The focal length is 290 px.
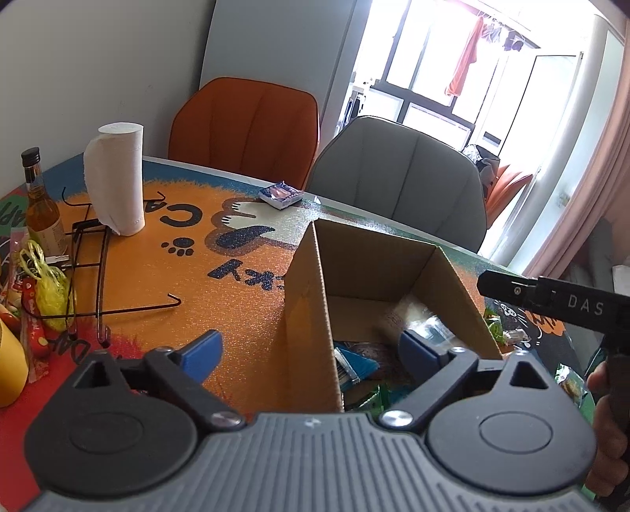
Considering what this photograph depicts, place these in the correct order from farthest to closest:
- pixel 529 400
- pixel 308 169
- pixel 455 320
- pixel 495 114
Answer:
1. pixel 495 114
2. pixel 308 169
3. pixel 455 320
4. pixel 529 400

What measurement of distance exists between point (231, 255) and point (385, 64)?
309.6 centimetres

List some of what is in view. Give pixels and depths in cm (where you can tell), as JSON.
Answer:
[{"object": "bottle", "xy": [41, 205]}, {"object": "paper towel roll", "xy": [116, 177], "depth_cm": 28.5}, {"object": "open cardboard box", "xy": [365, 271], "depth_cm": 33.2}, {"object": "grey chair", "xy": [401, 177], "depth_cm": 72.0}, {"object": "black wire rack", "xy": [91, 275]}, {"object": "orange chair", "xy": [244, 130], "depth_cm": 82.8}]

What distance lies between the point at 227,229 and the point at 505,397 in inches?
15.81

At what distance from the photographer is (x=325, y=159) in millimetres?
653

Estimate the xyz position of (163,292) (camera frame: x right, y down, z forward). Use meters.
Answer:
(-0.164, 0.031, 0.295)

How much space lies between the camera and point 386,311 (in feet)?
1.160

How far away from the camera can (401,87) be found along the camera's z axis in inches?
102.20

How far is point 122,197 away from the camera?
30.6 cm

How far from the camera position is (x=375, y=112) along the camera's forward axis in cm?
283.9

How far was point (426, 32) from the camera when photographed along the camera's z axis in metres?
2.160

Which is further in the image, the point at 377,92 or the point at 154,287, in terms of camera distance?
the point at 377,92

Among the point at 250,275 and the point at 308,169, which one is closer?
the point at 250,275

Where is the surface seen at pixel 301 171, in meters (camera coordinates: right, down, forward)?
(-0.029, -0.270, 0.820)

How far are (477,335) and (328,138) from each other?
2.794 feet

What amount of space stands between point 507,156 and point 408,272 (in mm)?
2373

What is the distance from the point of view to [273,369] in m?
0.264

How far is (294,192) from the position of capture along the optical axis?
0.523 meters
